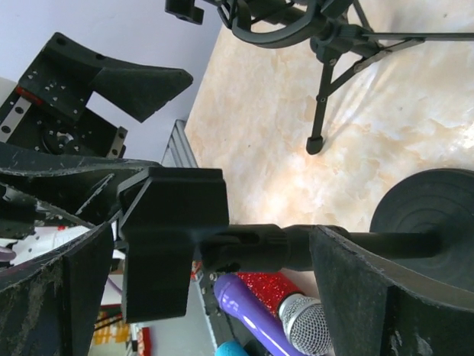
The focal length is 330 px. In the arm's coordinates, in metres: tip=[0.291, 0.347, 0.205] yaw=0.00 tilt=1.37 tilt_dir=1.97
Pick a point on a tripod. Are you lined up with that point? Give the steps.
Tripod: at (317, 24)
Where the gripper would land if it went straight down: (246, 233)
Error right in the picture ≈ 0.052 m
Error up in the picture ≈ 0.081 m
Picture right, in the arm's axes = (cos(yaw), sin(yaw)) = (cos(0.00), sin(0.00)) = (1.000, 0.000)
Picture up, in the arm's axes = (-sin(yaw), cos(yaw)) = (0.000, 1.000)
Move = error right × picture right + error up × picture up = 0.052 × (1.000, 0.000) + 0.081 × (0.000, 1.000) = (0.052, 0.081) m
New position = tip + move = (0.291, 0.347) + (0.052, 0.081) = (0.343, 0.428) m
Length of the move = √(0.052² + 0.081²) = 0.096 m
Lined up (within 0.02 m)? 0.096 ≥ 0.02, so no
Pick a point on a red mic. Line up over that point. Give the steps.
Red mic: at (270, 286)
Where the gripper would land if it went straight down: (246, 233)
Error right in the picture ≈ -0.165 m, ignoring height (the point only appears right of the landing spot because of the viewpoint)
Error up in the picture ≈ -0.031 m
Picture right, in the arm's axes = (cos(yaw), sin(yaw)) = (cos(0.00), sin(0.00)) = (1.000, 0.000)
Picture up, in the arm's axes = (-sin(yaw), cos(yaw)) = (0.000, 1.000)
Move = error right × picture right + error up × picture up = -0.165 × (1.000, 0.000) + (-0.031) × (0.000, 1.000) = (-0.165, -0.031) m
New position = tip + move = (0.291, 0.347) + (-0.165, -0.031) = (0.126, 0.316) m
Length of the move = √((-0.165)² + (-0.031)²) = 0.168 m
Lined up before moving (within 0.02 m)? 0.168 ≥ 0.02, so no
